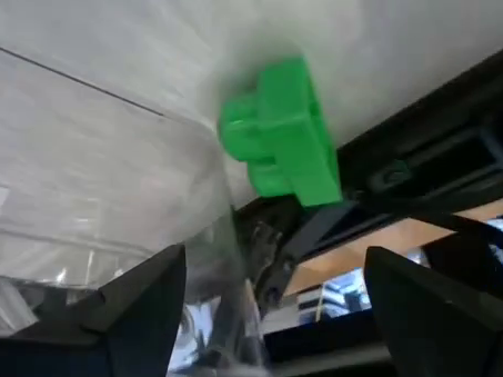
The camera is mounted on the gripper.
**Question:** Determine, in the wrist camera frame, whether the TCP must shift up or down to point straight at the small green studded plastic brick at (275, 138). Tell me briefly.
**Answer:** Up, in the image.

**Question:** Would the gripper still be short of the small green studded plastic brick at (275, 138) after advancing 86 mm in the direction it points? (yes/no)
**Answer:** No.

